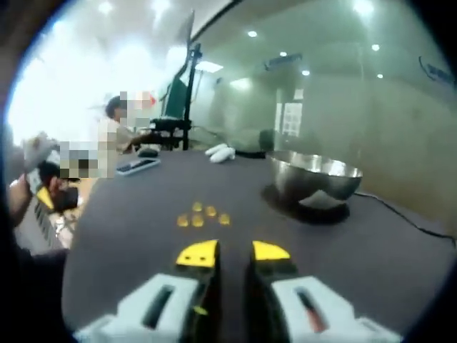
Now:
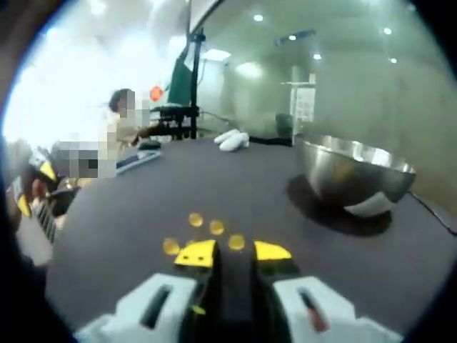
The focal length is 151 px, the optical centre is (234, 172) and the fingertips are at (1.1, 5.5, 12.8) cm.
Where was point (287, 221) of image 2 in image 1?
[263, 219]
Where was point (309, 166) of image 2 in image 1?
[275, 177]
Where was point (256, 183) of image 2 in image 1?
[238, 188]
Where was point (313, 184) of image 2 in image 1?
[280, 190]
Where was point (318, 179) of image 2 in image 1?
[283, 186]
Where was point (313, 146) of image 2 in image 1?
[277, 161]
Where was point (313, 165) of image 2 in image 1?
[278, 176]
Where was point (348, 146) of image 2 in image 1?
[310, 159]
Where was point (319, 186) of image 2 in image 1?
[284, 191]
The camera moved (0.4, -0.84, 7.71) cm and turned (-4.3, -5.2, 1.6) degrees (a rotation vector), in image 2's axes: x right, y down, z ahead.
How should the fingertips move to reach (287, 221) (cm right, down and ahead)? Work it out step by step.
Match in image 1: (263, 219)
Lens distortion: too large to triangulate
Depth by eye ≈ 16.1 cm
Right of the camera ≈ 6.2 cm
Down from the camera ≈ 5.6 cm
From the fingertips = (right, down, depth) - fingertips = (6.2, 5.6, 16.1) - (1.1, 5.5, 12.8) = (5.1, 0.1, 3.3) cm
Between the fingers? no
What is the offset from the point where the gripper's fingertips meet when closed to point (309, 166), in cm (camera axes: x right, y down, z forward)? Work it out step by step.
Match in image 1: (275, 177)
Lens distortion: too large to triangulate
Depth by eye ≈ 15.4 cm
Right of the camera ≈ 8.5 cm
Down from the camera ≈ -0.7 cm
From the fingertips = (right, down, depth) - fingertips = (8.5, -0.7, 15.4) - (1.1, 5.5, 12.8) = (7.4, -6.2, 2.6) cm
Between the fingers? no
